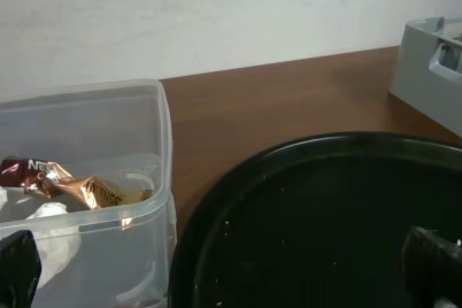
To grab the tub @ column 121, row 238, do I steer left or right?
Left.
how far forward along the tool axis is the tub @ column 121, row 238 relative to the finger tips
Approx. 0.094 metres.
